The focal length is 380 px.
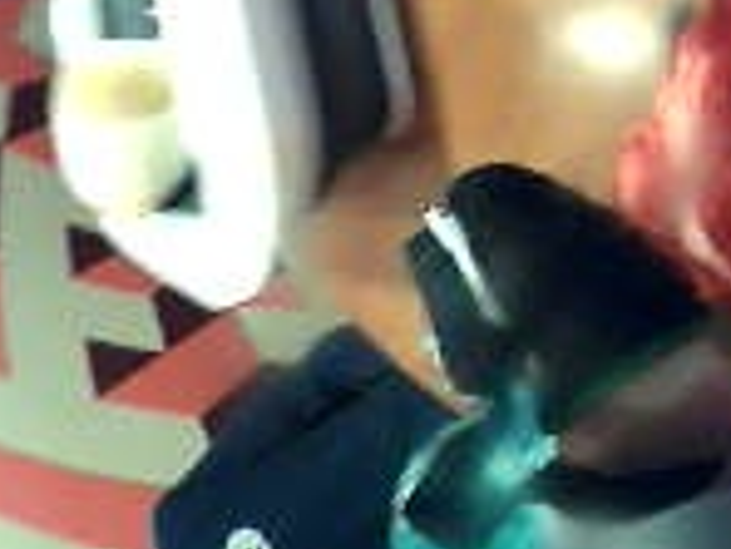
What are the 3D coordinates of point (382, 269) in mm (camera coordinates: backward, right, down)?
(-274, 12, -3)

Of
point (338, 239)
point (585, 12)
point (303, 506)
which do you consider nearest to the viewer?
point (585, 12)

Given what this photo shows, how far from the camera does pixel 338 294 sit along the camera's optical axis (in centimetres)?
32.2

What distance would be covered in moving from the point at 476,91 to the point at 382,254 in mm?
131

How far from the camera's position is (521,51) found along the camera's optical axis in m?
0.15

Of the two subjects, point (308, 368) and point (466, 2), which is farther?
point (308, 368)

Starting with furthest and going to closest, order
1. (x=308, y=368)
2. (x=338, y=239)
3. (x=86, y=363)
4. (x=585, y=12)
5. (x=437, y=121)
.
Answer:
(x=86, y=363)
(x=308, y=368)
(x=338, y=239)
(x=437, y=121)
(x=585, y=12)

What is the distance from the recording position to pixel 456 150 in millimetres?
193

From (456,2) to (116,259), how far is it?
1775 millimetres

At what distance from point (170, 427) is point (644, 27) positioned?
1.50 meters

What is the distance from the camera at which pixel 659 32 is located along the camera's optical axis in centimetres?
10.6

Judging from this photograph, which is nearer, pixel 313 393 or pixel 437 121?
pixel 437 121

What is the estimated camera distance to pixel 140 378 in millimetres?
1289

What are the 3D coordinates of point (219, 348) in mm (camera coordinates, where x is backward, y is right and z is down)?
(-1487, -562, 306)

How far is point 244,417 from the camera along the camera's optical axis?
1.807 feet

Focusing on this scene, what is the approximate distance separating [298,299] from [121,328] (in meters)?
0.76

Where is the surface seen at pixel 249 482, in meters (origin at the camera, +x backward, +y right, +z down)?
(-0.461, -0.145, 0.266)

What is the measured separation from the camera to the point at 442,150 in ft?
0.65

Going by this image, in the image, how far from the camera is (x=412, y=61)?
18.3 centimetres

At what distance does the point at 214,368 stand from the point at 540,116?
4.892ft

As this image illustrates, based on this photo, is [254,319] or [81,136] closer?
[81,136]

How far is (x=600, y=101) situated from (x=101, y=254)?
1843mm

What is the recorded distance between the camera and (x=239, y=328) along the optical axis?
5.159 feet
